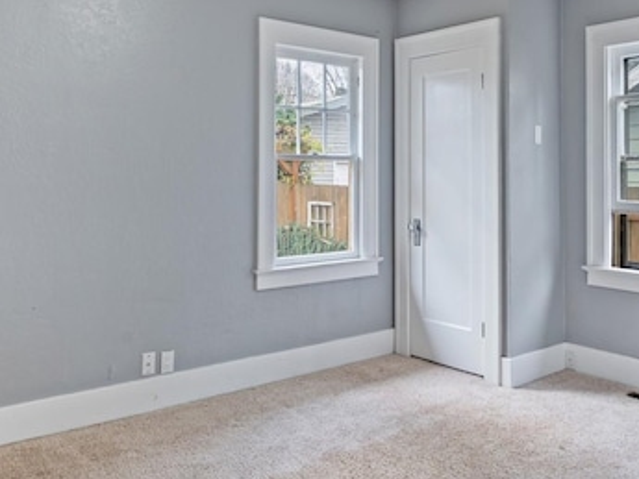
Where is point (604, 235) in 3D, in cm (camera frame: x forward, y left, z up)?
(417, -182, 3)

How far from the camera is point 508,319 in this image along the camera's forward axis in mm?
4073

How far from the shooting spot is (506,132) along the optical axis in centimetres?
398

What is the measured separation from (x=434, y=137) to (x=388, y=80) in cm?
56

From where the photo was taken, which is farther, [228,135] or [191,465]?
[228,135]

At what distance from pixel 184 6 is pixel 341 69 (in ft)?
3.99

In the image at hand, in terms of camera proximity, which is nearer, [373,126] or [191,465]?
[191,465]

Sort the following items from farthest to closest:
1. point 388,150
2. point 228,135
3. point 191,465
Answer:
point 388,150
point 228,135
point 191,465

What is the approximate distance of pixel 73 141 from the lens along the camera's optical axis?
3.32m

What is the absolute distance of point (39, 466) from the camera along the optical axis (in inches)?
118

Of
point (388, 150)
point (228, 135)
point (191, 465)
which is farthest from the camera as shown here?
point (388, 150)

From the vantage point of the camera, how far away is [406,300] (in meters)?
4.68

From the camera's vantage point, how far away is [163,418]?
355cm

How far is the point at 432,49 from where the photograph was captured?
14.2ft

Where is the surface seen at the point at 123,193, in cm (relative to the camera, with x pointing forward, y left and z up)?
(350, 103, 25)

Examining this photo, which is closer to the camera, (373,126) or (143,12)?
(143,12)

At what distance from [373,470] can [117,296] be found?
158cm

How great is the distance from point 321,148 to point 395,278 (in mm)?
1086

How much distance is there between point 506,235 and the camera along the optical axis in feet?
13.3

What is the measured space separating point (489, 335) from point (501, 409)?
57 cm

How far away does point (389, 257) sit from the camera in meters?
4.72

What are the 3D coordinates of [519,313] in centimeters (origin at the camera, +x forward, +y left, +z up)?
(412, -124, -45)

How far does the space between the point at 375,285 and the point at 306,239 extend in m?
0.63
